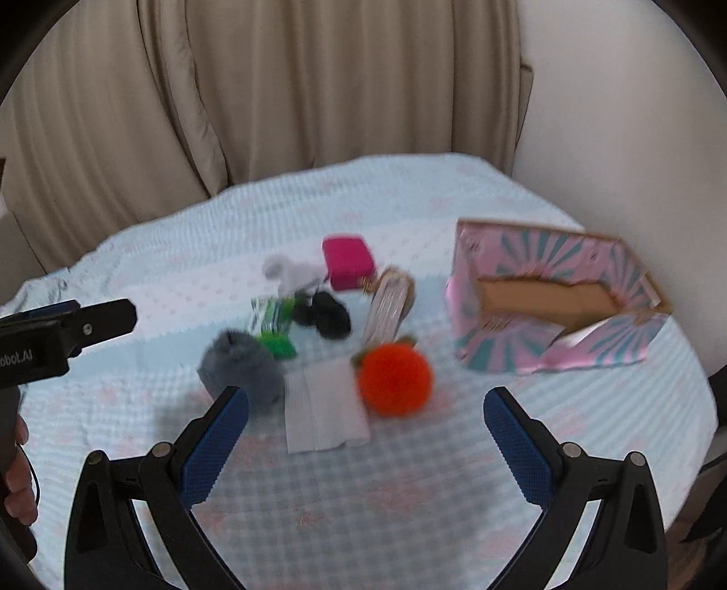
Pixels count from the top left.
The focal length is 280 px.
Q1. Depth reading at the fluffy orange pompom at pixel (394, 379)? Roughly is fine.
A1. 26 centimeters.

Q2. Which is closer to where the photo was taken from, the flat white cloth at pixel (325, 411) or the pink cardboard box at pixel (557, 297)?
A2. The flat white cloth.

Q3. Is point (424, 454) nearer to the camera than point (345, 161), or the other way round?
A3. Point (424, 454).

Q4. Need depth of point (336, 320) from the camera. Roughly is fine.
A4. 35 centimeters.

